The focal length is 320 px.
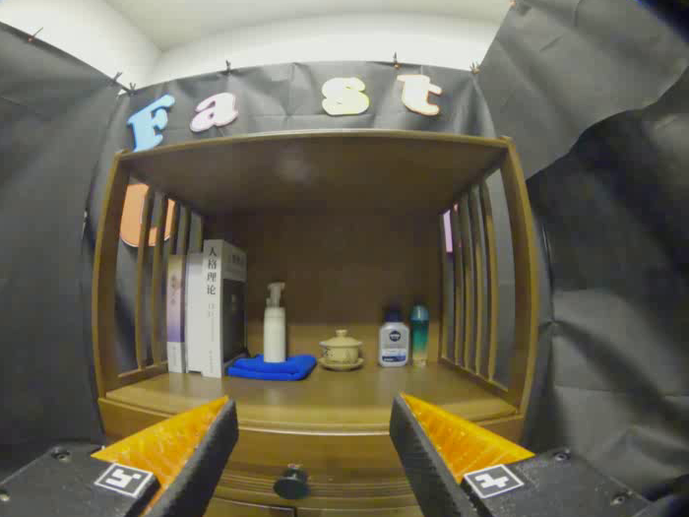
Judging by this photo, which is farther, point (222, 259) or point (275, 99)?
point (275, 99)

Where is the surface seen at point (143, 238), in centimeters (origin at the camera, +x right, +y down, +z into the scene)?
(-32.0, -4.1, 43.3)

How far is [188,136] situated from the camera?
1.215m

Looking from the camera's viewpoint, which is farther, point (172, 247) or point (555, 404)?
point (555, 404)

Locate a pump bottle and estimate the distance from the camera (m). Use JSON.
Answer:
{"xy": [275, 323], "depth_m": 0.608}

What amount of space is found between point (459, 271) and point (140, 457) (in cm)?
56.5

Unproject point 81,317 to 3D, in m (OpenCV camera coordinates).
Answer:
(-0.969, 0.234, 0.848)

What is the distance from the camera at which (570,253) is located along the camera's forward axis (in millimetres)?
824

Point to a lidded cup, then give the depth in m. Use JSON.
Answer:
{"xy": [341, 351], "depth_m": 0.569}

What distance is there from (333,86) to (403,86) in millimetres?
338

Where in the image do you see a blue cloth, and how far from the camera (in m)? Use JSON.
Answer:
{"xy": [271, 366], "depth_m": 0.501}

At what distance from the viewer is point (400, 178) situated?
506mm

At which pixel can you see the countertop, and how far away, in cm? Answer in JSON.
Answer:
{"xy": [321, 394], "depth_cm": 42.4}

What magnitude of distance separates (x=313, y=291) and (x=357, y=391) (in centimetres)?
28.6

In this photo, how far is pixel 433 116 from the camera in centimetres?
128.2

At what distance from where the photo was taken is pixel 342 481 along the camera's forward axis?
0.899 feet

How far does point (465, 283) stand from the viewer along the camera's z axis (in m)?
0.533

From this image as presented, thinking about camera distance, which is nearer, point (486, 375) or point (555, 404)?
point (486, 375)

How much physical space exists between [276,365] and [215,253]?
0.243 meters

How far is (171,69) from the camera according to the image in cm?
146.9

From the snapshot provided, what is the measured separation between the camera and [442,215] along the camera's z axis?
664 millimetres
